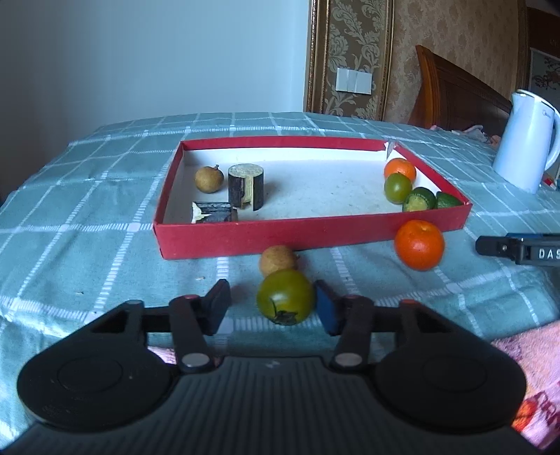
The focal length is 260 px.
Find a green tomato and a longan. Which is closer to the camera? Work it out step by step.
Green tomato: at (397, 187), depth ≈ 26.6 cm
Longan: at (278, 259), depth ≈ 17.0 cm
Depths: 17.0 < 26.6
Closer to the camera: longan
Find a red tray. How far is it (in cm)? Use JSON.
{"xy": [315, 235], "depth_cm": 19.8}
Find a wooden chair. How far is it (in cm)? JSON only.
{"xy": [452, 91], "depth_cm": 101.9}
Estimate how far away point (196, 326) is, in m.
0.079
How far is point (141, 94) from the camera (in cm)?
69.3
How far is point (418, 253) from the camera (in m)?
0.182
